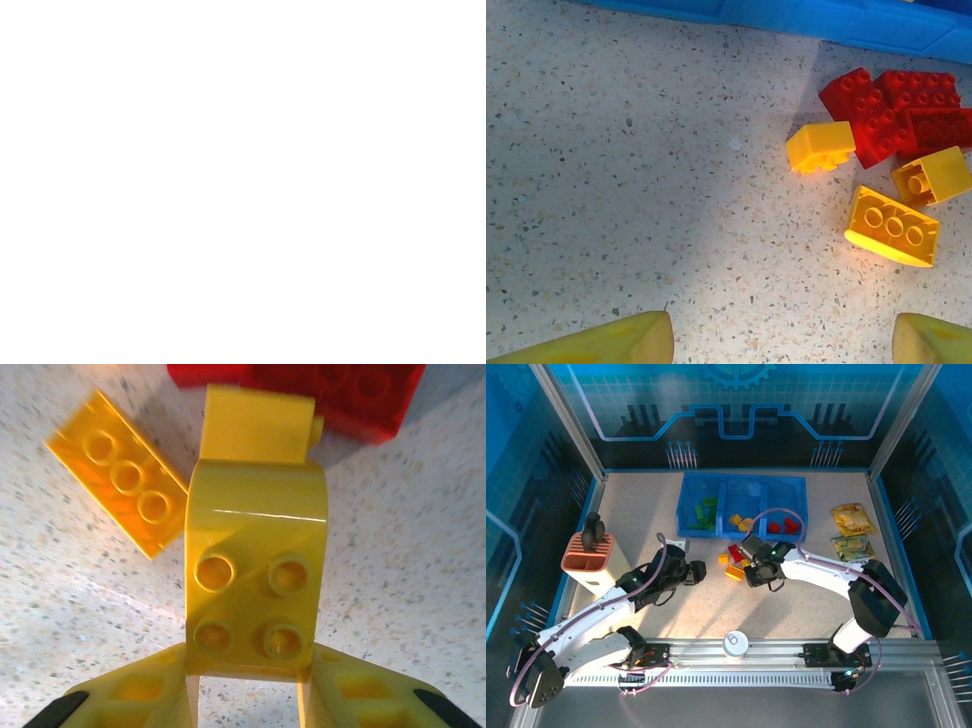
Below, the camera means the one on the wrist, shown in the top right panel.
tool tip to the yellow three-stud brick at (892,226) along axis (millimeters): 139
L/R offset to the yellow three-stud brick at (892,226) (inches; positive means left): -3
